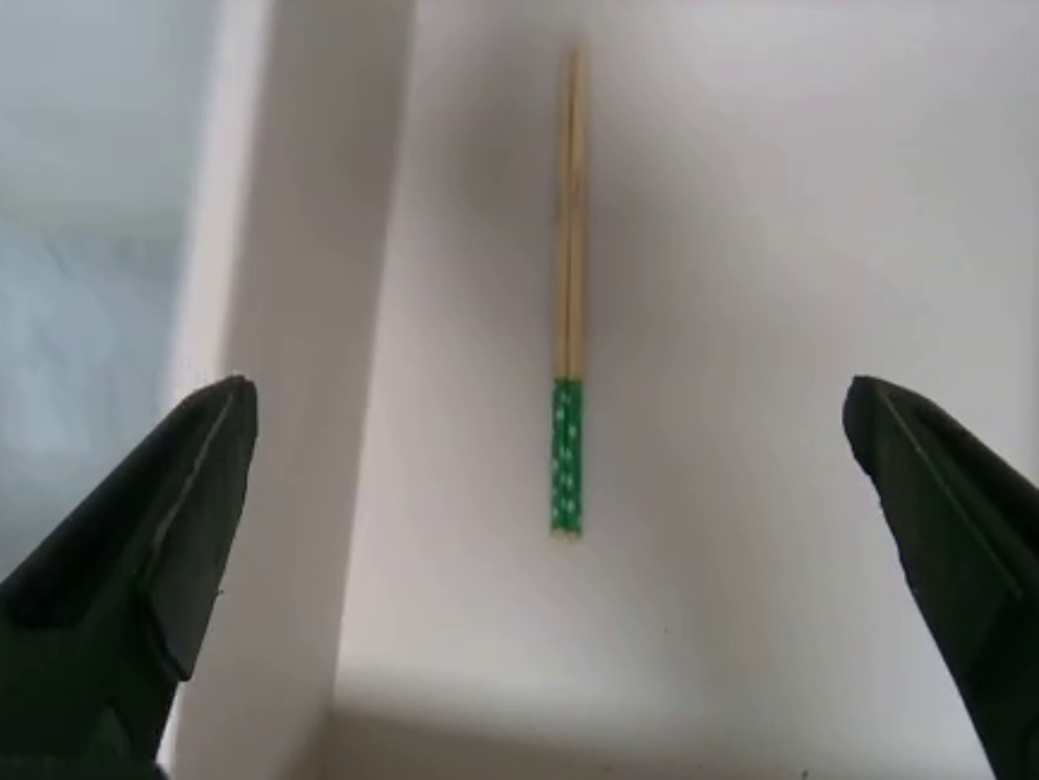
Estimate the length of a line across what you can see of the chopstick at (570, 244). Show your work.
Real size ≈ 23.4 cm
Edge pixels: (565, 536), (574, 49)
Apparent size = √((574 - 565)² + (536 - 49)²) = 487 px
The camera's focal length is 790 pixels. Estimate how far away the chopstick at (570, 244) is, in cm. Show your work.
Distance = focal length · real size / apparent size = 790 · 23.4 / 487 = 38.0 cm
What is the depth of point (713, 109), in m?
0.37
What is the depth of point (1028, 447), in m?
0.34
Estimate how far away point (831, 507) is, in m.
0.36
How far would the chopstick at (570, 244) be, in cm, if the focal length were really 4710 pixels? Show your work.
Distance = focal length · real size / apparent size = 4710 · 23.4 / 487 = 226.3 cm
